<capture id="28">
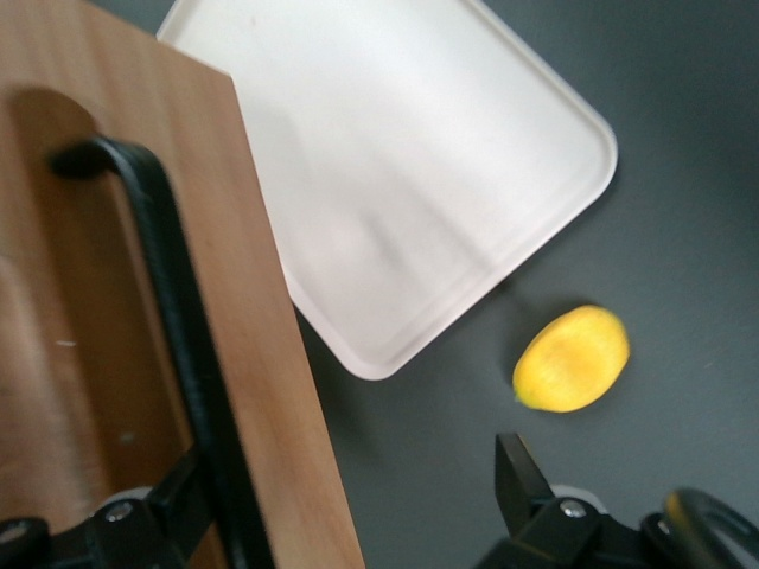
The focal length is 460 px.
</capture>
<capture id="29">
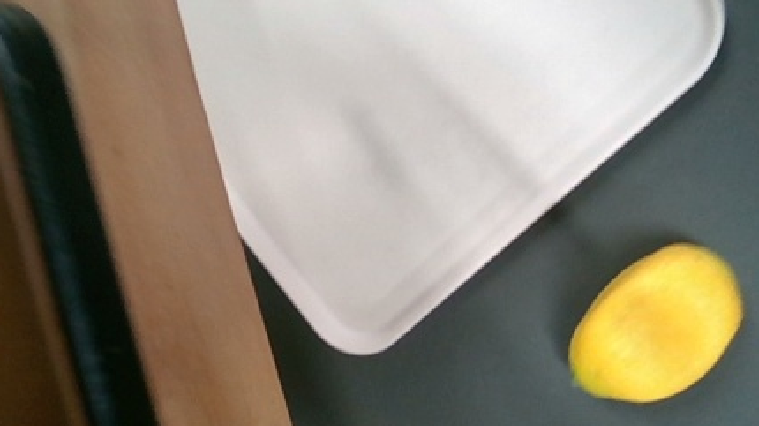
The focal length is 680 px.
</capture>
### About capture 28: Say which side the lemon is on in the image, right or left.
right

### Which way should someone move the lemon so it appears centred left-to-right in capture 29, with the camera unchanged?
left

